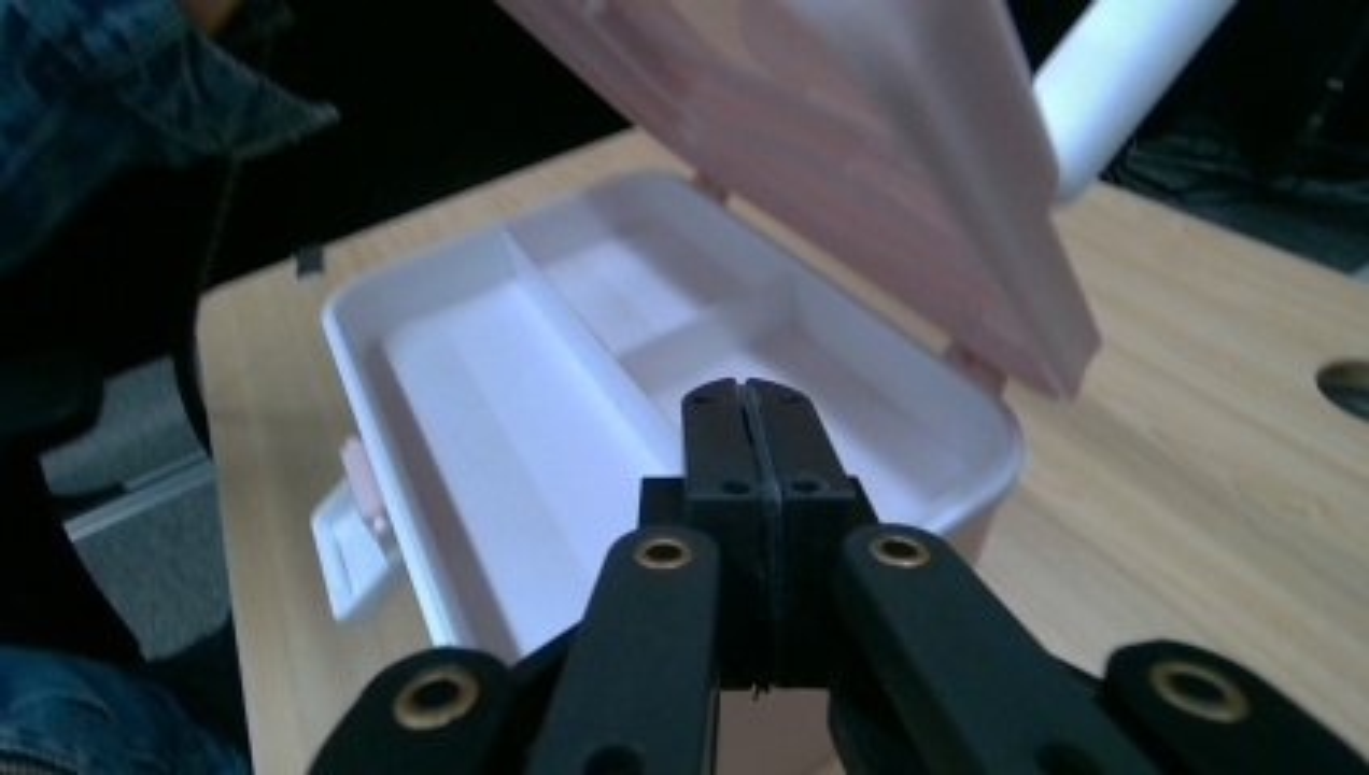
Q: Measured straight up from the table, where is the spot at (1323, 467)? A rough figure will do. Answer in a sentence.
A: Its height is 0 centimetres.
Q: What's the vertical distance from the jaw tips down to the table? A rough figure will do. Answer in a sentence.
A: I'd estimate 19 centimetres.
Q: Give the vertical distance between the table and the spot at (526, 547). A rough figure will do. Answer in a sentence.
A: Its height is 10 centimetres.
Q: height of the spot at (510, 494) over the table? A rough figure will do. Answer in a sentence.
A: Its height is 10 centimetres.
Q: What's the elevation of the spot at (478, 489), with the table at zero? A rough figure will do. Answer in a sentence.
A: Its height is 10 centimetres.
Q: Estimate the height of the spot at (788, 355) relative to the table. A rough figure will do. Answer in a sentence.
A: Its height is 11 centimetres.
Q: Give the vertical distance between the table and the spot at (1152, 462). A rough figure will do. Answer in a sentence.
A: Its height is 0 centimetres.
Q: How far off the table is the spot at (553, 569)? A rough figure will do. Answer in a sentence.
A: It's 10 centimetres up.
